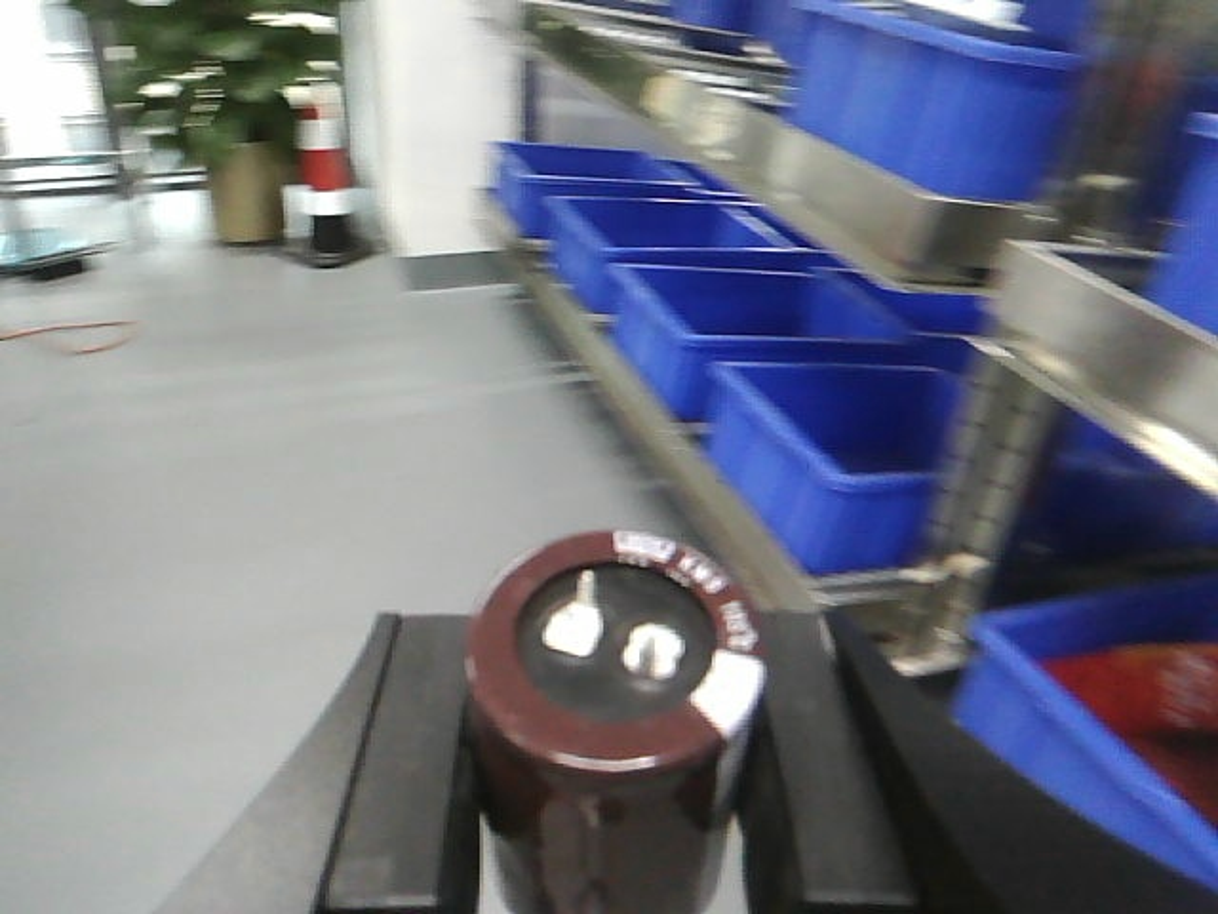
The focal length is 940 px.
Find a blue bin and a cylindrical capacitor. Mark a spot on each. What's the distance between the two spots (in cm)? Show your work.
Blue bin: at (535, 172), depth: about 236.6 cm
Cylindrical capacitor: at (615, 667), depth: about 10.2 cm
Gap across the image: about 69.6 cm
Depth gap = 236.6 - 10.2 = 226.4 cm
Distance = sqrt(gap across the image^2 + depth gap^2) = sqrt(69.6^2 + 226.4^2) = 236.9 cm
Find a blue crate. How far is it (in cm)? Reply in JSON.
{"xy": [792, 452], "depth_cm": 124.9}
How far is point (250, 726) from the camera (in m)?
1.447
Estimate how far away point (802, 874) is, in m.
0.084
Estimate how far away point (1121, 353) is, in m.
0.771
